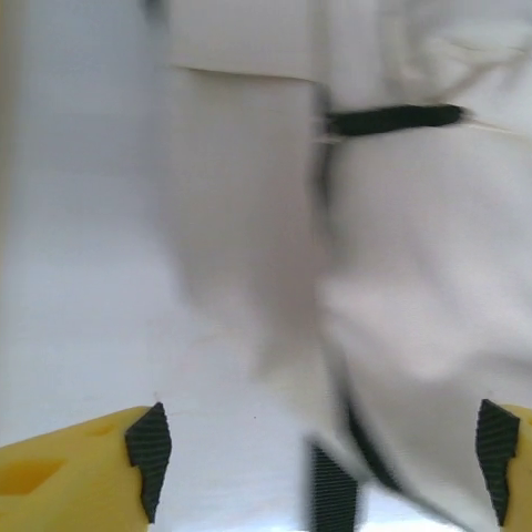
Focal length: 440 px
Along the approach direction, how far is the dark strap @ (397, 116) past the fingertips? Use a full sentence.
Depth-wise, along the approach, the dark strap @ (397, 116) lies in front of the fingers by 11.5 cm.

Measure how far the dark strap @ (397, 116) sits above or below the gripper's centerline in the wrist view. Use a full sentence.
To bring the jaws onto the dark strap @ (397, 116) vertically in the wrist view, the gripper should travel 4.7 cm up.

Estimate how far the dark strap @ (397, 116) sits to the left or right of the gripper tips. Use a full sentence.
To be in line with the dark strap @ (397, 116), the fingertips should slide 3.0 cm right.

